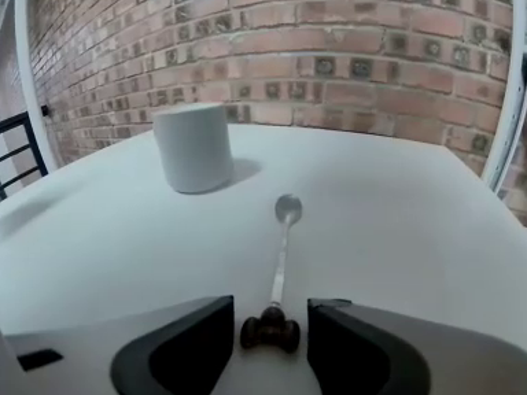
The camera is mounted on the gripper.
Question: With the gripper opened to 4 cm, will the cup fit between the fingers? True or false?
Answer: False.

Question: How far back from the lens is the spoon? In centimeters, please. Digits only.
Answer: 20.2

